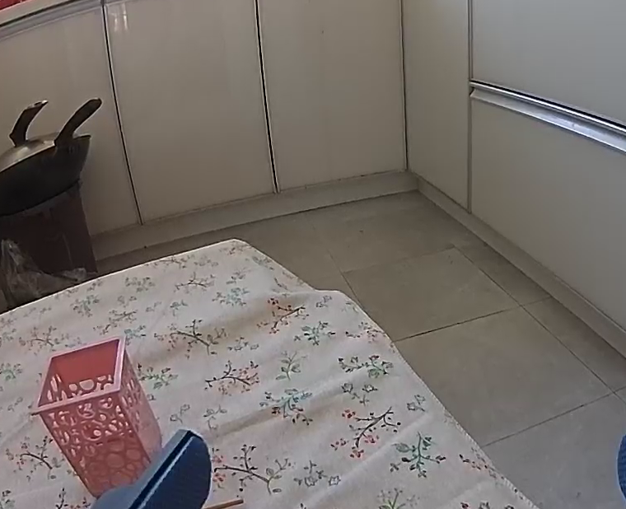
The distance from the camera to the surface at column 593, row 160 comes out to seventy-one centimetres.
The distance from the camera to the surface at column 85, row 470 comes out to thirty-five centimetres.
The distance from the camera to the surface at column 368, row 480 comes out to thirty-five centimetres.
The distance from the camera to the surface at column 352, row 88 comes out to one hundred forty centimetres.
The distance from the camera to the surface at column 137, row 78 comes out to one hundred twenty-five centimetres.
The distance from the camera to the surface at column 387, row 410 comes out to forty-two centimetres.
Along the camera's viewing axis, the surface at column 601, row 13 is sixty-one centimetres out.
